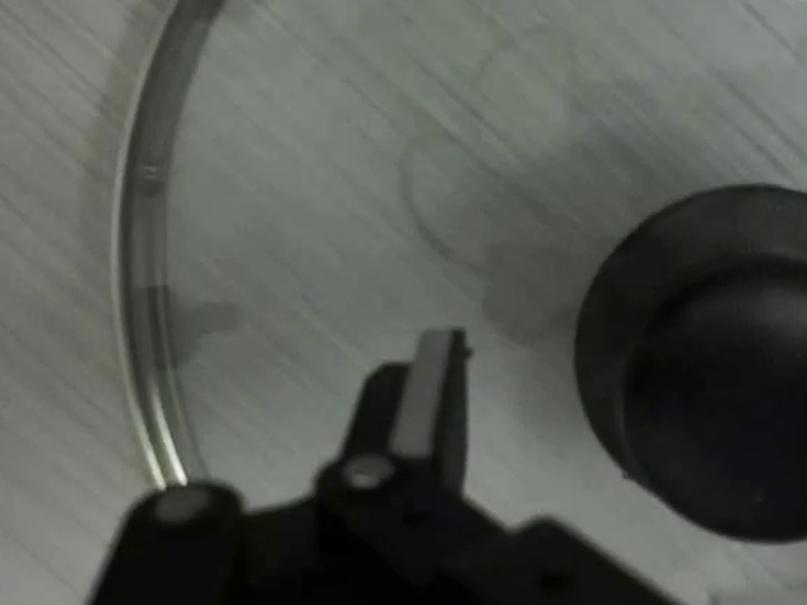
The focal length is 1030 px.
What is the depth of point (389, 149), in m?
0.21
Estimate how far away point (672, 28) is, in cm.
19.9
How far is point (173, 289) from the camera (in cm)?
22.0
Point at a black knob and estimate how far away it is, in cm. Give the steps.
Position in the image: (757, 337)
Edge pixels: (719, 533), (785, 189)
Span in pixels = sqrt((785 - 719)**2 + (533 - 189)**2) = 350 px
Physical span ~ 5.8 cm
Depth = focal length * physical span / span in pixels = 1030 * 5.8 / 350 = 17.1 cm
